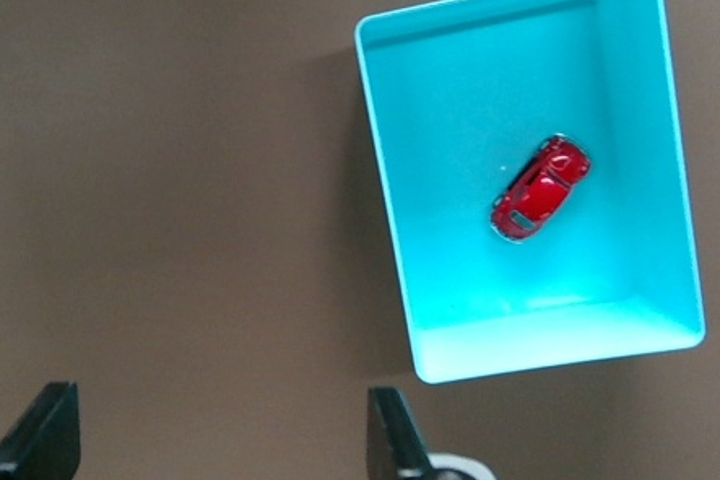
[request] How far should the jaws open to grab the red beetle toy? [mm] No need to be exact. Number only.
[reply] 46
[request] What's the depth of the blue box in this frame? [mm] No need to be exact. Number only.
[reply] 610
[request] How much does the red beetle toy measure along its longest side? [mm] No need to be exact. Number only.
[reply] 109
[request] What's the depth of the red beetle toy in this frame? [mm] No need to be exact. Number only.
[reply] 583
